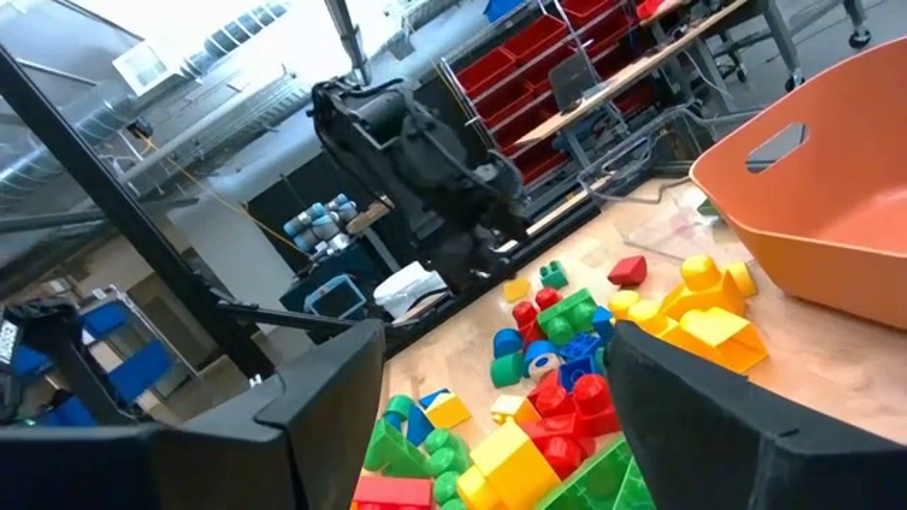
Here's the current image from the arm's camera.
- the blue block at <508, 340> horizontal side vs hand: Right.
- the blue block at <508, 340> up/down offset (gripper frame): 21.2 centimeters down.
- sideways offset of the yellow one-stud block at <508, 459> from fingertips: 2.2 centimeters to the right.
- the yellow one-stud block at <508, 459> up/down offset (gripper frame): 16.5 centimeters down.
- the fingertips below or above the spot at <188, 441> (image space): Above.
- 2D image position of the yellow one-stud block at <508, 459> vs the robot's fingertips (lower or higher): Lower.
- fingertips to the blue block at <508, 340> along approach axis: 35.3 centimeters.
